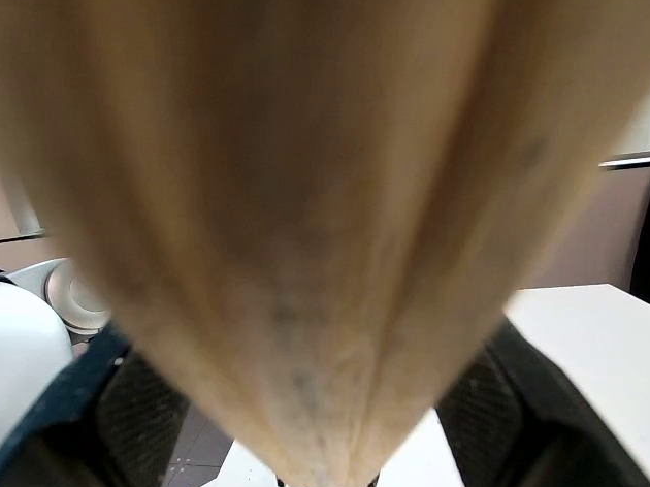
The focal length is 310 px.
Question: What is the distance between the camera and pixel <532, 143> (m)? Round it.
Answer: 0.11 m.

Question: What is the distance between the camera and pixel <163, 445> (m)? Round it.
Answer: 0.07 m.

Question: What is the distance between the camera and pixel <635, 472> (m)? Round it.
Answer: 0.04 m.

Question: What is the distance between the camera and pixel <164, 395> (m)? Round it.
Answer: 0.07 m.

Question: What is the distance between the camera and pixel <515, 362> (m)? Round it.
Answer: 0.06 m.

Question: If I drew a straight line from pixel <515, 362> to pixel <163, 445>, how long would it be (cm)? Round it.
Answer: 8 cm.

